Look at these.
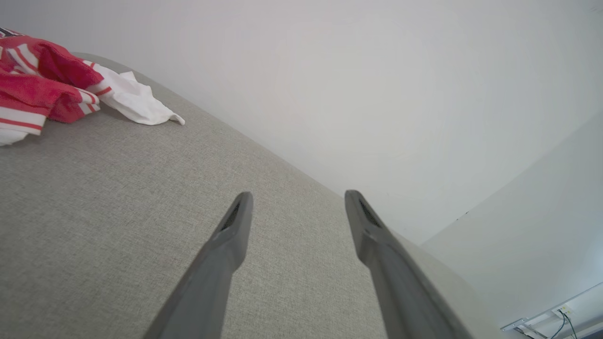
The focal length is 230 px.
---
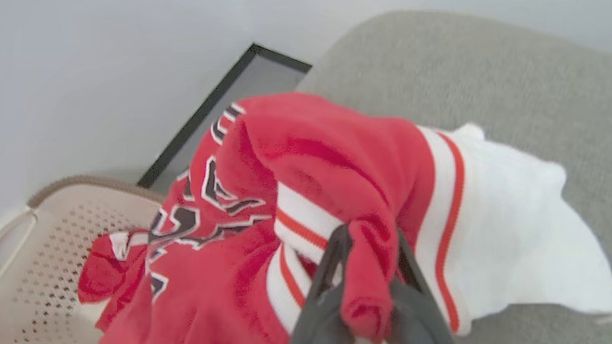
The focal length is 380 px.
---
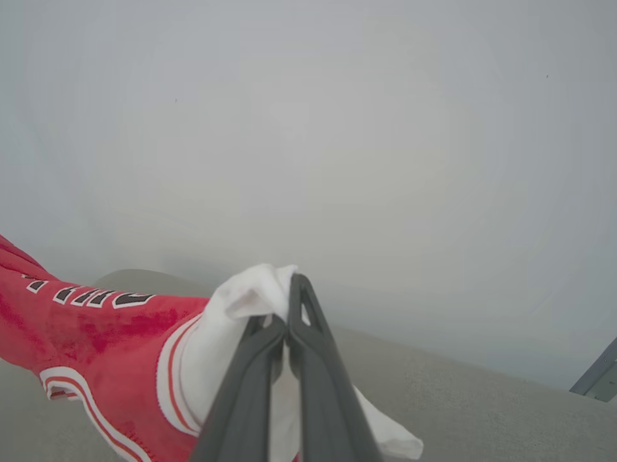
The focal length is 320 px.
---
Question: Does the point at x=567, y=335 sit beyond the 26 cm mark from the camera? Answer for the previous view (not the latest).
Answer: No.

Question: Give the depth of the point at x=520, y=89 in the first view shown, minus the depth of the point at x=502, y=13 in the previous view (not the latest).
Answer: 19.2 cm.

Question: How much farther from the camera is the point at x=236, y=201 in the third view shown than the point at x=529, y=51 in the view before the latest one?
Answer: 36.9 cm.

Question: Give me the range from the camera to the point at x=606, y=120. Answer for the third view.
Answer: Approximately 38.9 cm.

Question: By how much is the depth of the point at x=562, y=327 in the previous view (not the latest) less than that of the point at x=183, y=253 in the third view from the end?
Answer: 3.5 cm.

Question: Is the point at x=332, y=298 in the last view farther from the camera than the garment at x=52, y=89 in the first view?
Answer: Yes.

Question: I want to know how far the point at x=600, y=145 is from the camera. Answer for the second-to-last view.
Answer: Approximately 21.2 cm.

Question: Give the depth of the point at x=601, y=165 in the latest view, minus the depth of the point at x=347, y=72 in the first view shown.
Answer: -10.1 cm.

